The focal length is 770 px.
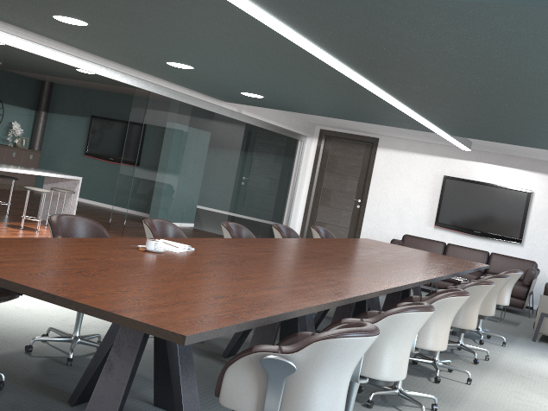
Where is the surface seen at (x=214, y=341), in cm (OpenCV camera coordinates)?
(-42, 95, 537)

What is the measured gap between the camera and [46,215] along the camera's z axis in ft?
34.5

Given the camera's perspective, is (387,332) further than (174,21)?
No

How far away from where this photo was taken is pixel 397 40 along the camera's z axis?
4.02m

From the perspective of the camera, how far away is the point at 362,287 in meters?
4.21

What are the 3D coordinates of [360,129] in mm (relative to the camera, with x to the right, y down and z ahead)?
(1352, -1204, 12107)

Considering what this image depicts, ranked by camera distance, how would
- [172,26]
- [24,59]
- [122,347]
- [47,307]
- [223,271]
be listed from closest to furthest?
[122,347] < [223,271] < [172,26] < [47,307] < [24,59]

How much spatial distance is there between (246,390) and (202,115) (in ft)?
23.8

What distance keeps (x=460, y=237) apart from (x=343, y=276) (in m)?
7.92

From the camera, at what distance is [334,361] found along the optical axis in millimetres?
2591

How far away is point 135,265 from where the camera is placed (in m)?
3.39

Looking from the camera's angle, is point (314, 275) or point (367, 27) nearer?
point (367, 27)

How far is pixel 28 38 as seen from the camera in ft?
21.0

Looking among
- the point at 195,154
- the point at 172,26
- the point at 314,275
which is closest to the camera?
the point at 314,275

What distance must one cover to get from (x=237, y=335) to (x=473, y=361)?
248 cm

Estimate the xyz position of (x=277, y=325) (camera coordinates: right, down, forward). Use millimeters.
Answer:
(19, 724, 4682)

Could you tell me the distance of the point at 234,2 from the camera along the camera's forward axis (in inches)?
147

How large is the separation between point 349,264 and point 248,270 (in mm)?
1536

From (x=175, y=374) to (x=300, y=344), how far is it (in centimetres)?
93

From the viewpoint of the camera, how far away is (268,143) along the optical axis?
38.2 ft

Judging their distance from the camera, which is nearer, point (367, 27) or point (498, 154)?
point (367, 27)

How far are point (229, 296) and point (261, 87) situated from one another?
4585mm

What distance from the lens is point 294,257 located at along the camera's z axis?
5108 millimetres
